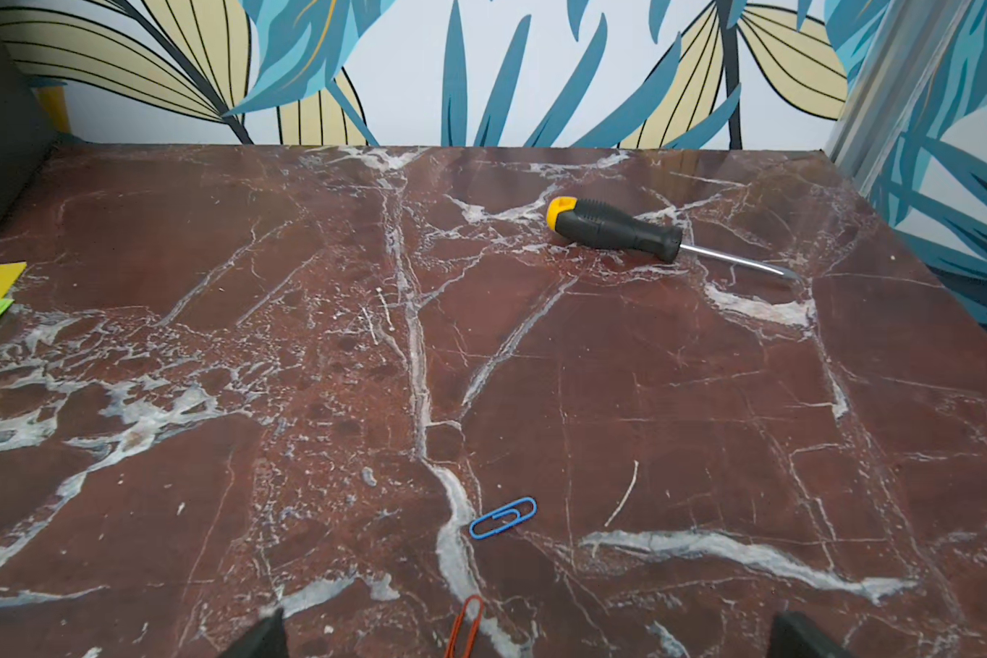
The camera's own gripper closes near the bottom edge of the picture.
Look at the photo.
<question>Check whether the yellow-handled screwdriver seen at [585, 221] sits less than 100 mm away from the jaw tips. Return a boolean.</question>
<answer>False</answer>
